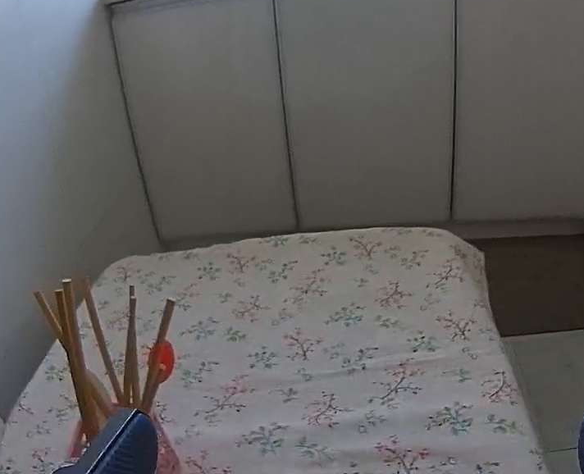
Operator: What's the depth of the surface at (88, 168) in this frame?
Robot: Around 1042 millimeters
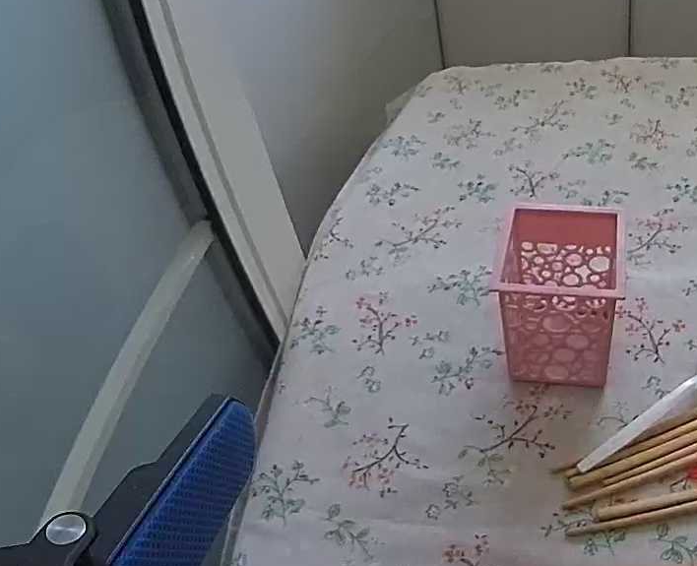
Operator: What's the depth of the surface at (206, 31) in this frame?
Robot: Around 362 millimeters
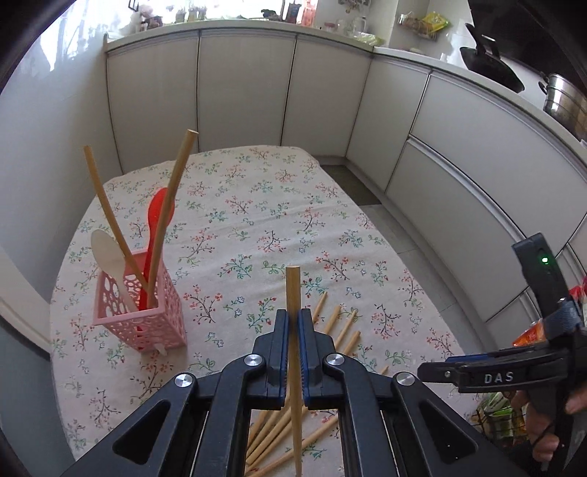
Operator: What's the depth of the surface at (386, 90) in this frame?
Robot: Around 774 millimeters
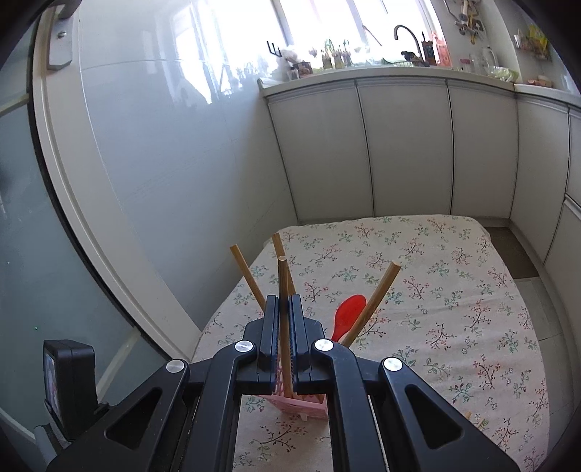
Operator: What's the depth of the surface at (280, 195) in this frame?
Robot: Around 1002 millimeters
